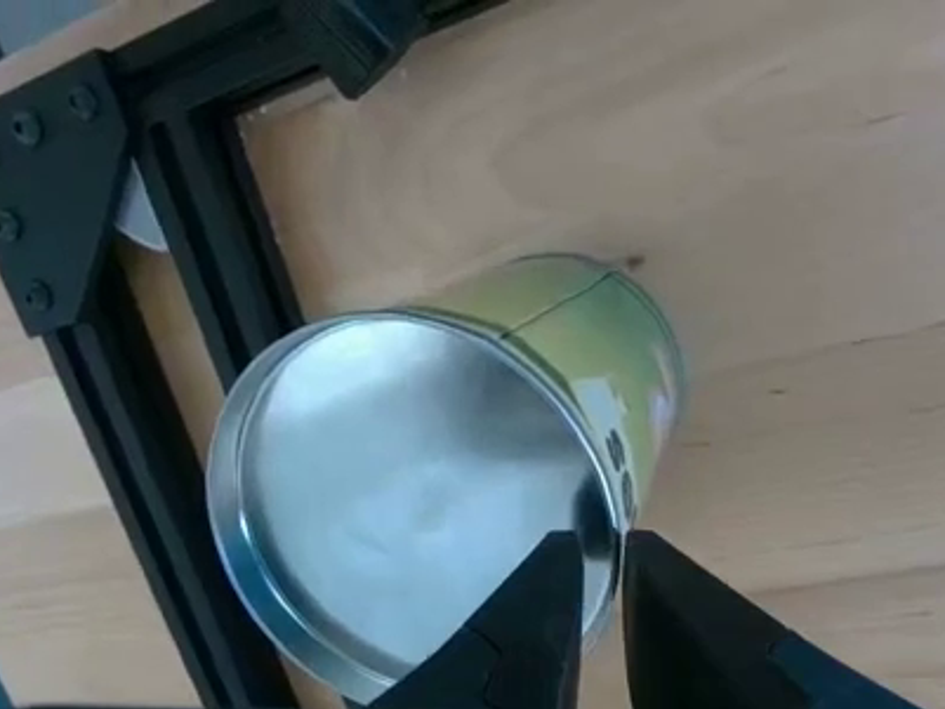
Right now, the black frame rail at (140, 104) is 0.171 metres from the gripper tips.
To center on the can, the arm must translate left.
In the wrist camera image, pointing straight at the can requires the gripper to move up.
